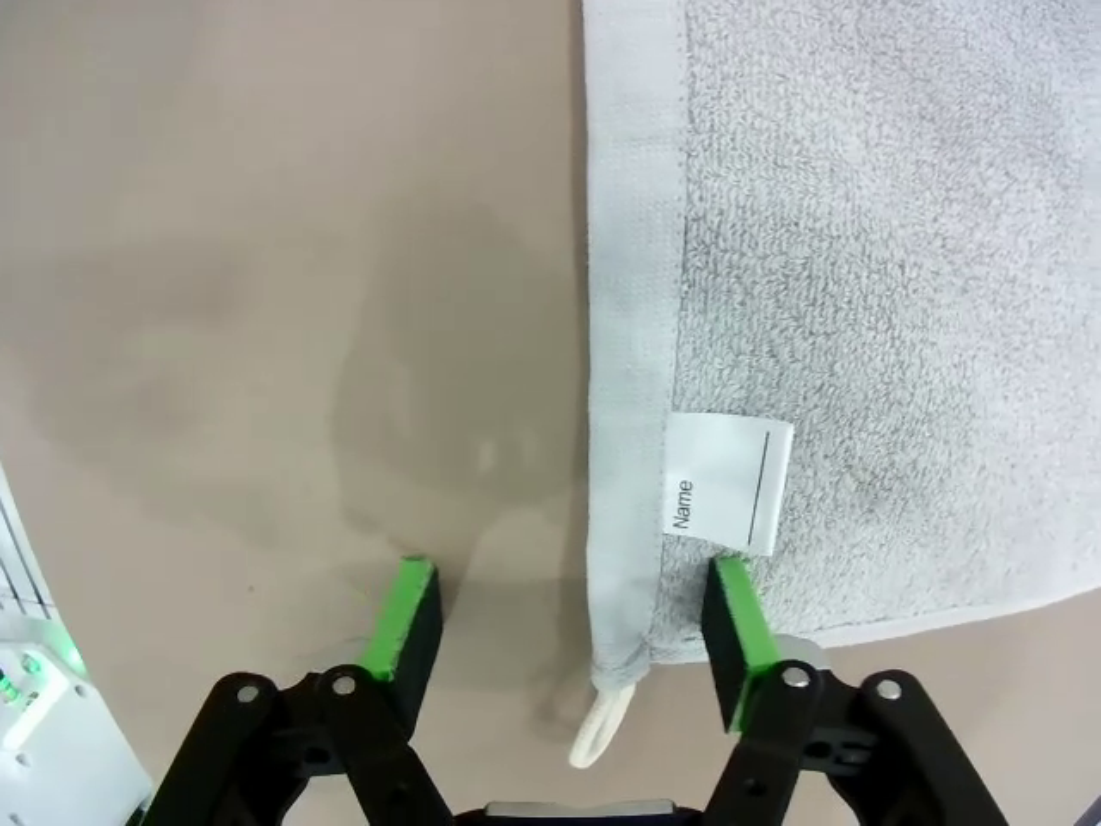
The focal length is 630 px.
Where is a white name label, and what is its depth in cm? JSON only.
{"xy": [725, 480], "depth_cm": 13.6}
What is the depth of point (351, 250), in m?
0.116
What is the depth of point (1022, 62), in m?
0.099
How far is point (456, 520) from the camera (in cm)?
14.0
